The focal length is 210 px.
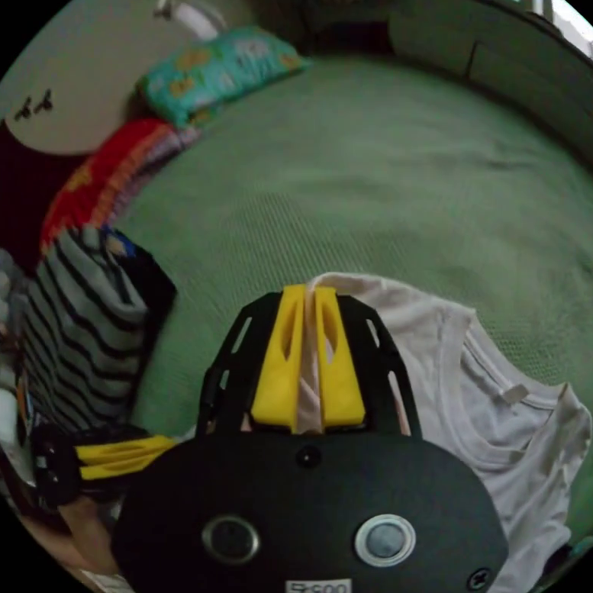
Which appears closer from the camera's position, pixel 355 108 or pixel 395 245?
pixel 395 245

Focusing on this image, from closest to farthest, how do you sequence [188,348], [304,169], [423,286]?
1. [423,286]
2. [188,348]
3. [304,169]

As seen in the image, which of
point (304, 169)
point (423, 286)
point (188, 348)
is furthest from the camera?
point (304, 169)

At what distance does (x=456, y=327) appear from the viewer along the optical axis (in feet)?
0.717

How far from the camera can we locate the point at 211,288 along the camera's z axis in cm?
31.8

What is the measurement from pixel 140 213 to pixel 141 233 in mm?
95

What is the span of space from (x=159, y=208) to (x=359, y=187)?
46.3cm

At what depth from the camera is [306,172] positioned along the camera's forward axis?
1.174 feet

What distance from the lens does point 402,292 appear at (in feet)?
0.792

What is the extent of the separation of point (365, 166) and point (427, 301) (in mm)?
267

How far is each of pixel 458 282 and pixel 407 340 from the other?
11.4 centimetres

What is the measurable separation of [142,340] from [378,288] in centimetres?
30.1

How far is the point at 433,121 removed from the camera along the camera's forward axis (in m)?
0.367

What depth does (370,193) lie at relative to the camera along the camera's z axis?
0.311 metres

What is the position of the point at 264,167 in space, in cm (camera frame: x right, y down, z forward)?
(-7.0, -26.4, 39.3)

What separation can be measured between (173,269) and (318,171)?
318 millimetres

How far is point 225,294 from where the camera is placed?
30.7 centimetres

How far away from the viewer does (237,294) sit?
301mm

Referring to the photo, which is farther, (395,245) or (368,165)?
(368,165)

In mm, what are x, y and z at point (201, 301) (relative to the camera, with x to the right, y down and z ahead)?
(-146, 8, 313)

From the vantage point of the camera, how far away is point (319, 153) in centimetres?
37.2

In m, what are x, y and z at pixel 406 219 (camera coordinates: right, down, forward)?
(0.164, -0.117, 0.283)
